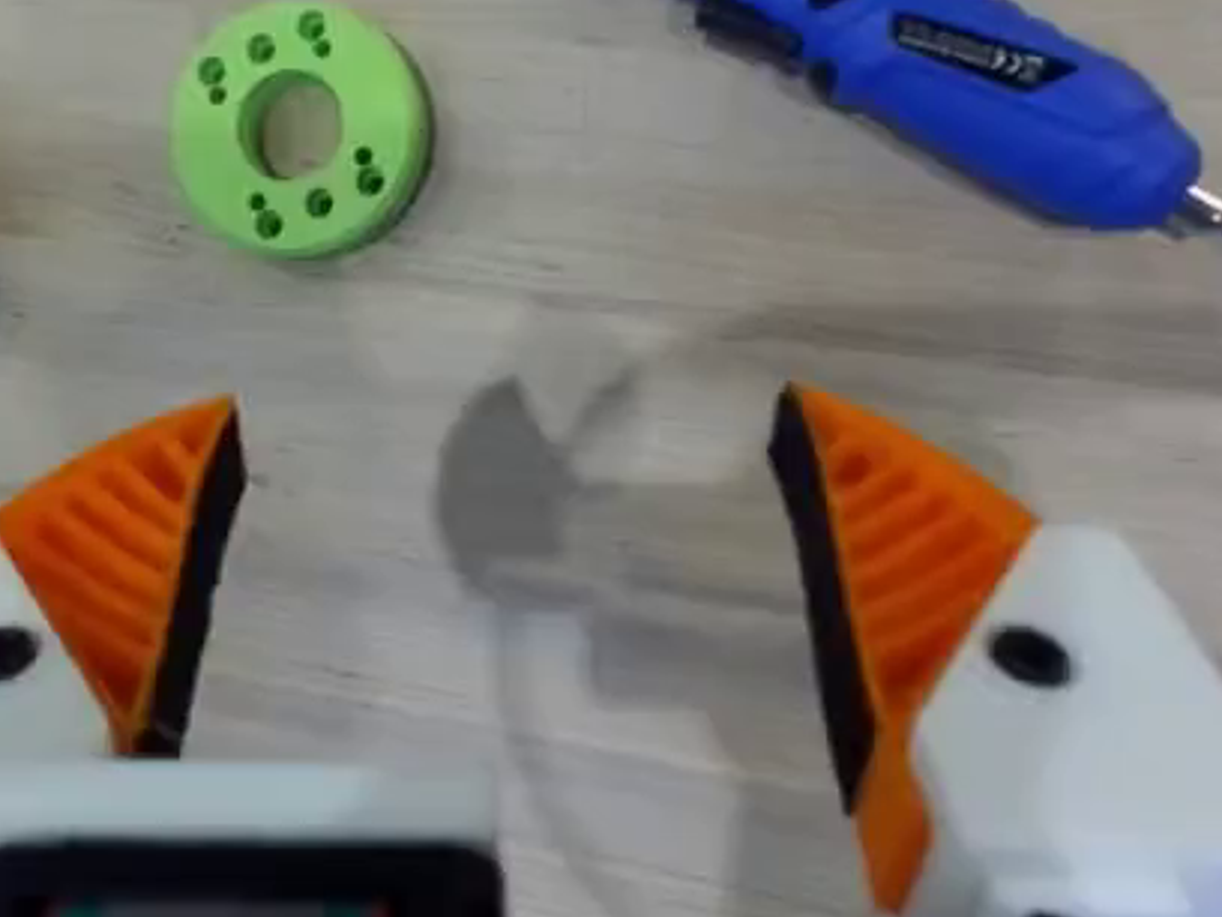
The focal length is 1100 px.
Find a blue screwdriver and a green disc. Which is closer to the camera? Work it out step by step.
Blue screwdriver: pixel (849, 1), depth ≈ 32.4 cm
Green disc: pixel (292, 46), depth ≈ 37.3 cm
Compare the depths: 32.4 < 37.3
Closer: blue screwdriver
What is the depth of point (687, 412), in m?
0.369
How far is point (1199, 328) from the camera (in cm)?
34.3
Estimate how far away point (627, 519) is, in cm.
37.1
